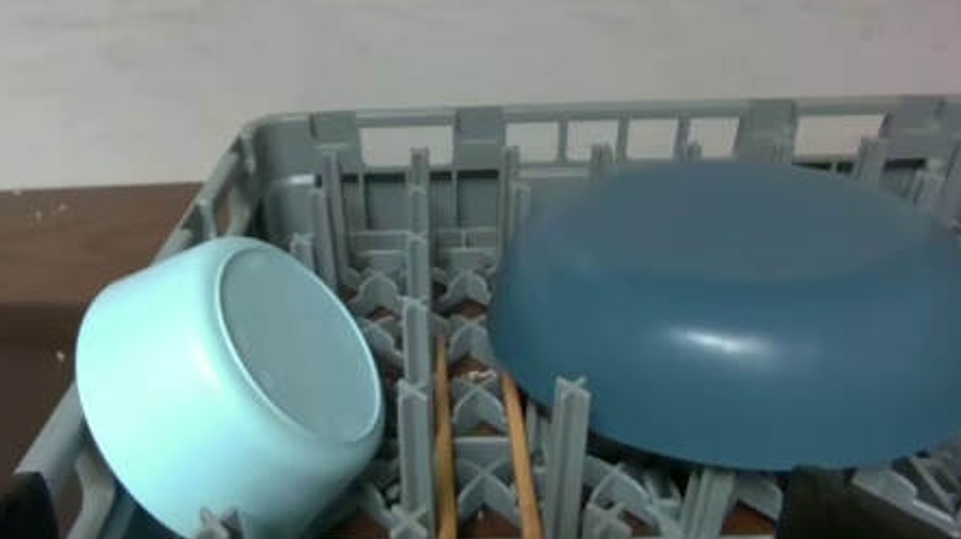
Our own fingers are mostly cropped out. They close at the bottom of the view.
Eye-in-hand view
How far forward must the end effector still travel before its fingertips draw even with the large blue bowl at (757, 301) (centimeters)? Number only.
14.0
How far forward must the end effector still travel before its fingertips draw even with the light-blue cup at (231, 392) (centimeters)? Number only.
10.9
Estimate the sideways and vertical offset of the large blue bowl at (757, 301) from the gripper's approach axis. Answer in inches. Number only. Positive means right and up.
(+4.4, -1.4)
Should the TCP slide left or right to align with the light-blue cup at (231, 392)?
left
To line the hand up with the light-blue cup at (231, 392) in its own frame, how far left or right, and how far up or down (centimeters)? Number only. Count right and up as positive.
(-5.8, -5.2)
